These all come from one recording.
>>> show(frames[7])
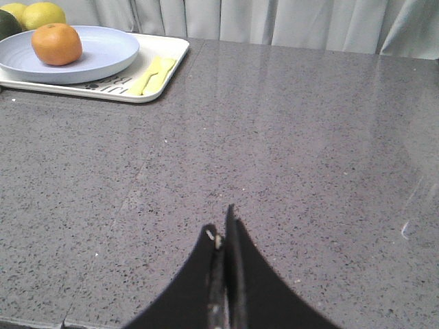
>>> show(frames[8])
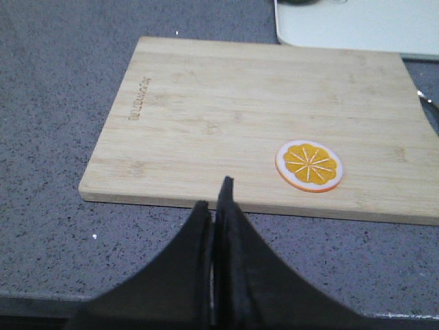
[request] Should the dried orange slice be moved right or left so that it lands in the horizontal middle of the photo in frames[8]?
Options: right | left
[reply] left
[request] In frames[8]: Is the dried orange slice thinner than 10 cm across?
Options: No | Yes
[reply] Yes
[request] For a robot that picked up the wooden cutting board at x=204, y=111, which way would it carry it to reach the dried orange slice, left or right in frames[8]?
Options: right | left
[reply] right
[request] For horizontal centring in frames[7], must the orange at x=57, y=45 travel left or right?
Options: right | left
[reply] right
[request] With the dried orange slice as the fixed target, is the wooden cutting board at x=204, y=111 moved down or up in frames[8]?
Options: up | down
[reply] down
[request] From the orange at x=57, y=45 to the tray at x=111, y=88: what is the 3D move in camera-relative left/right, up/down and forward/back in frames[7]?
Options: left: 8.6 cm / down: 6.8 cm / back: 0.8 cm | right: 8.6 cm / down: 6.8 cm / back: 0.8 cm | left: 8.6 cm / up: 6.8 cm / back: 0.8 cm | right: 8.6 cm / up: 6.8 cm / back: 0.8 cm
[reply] right: 8.6 cm / down: 6.8 cm / back: 0.8 cm
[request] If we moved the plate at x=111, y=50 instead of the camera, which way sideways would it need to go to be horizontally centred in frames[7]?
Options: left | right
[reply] right
